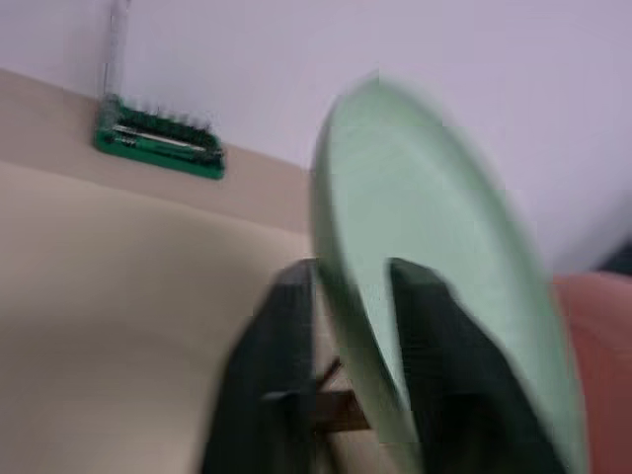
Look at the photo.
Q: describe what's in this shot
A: Dark gripper fingers are at the edge of a tilted pale green dish above a beige surface, with a small green bit holder near the wall and something reddish at the right edge.
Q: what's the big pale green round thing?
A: looks like a plate or shallow dish
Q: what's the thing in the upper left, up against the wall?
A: a green holder with a row of small bits
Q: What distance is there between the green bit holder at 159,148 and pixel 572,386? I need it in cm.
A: 47.7cm
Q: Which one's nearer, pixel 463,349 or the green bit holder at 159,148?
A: Pixel 463,349
